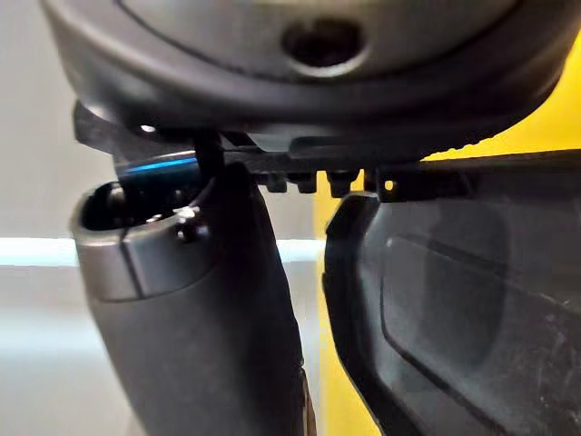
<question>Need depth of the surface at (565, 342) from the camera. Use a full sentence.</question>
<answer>The surface at (565, 342) lies at roughly 8.0 cm from the camera.</answer>
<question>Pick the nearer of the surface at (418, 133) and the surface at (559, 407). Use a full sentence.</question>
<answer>Out of the surface at (418, 133) and the surface at (559, 407), closest to the camera is the surface at (418, 133).</answer>
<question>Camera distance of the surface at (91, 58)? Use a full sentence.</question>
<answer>The surface at (91, 58) lies at roughly 4.6 cm from the camera.</answer>
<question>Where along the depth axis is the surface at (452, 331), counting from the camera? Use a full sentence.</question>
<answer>From the viewpoint of this photo, the surface at (452, 331) is 11.4 cm away.</answer>
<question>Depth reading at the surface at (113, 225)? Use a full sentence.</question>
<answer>Looking through the camera, the surface at (113, 225) is about 6.0 cm away.</answer>
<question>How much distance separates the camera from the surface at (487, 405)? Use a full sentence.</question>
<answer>The estimated depth of the surface at (487, 405) from the camera is 10.0 cm.</answer>
